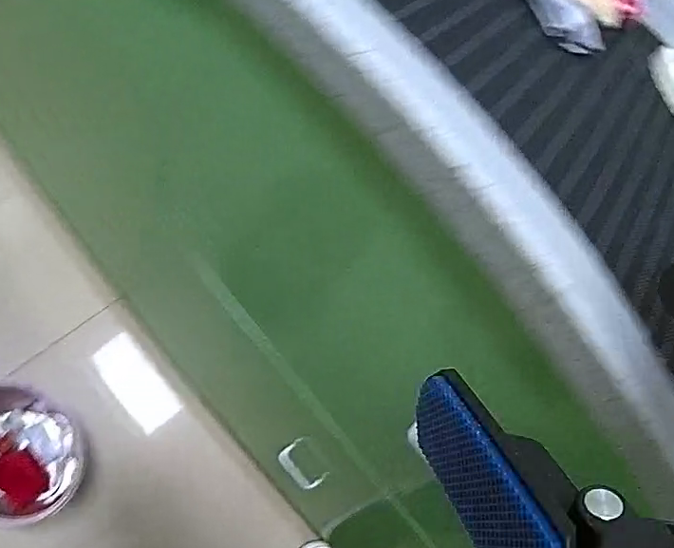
Along the viewing direction, how far away is pixel (446, 364) (cm)? Digits only.
42.9
how much further back is pixel (42, 297) compared to pixel (201, 115)
Report lengths in cm. Digits only.
49.2
Kindly provide the distance between pixel (446, 364) and pixel (42, 297). Report lengths in cm. Digits only.
80.0
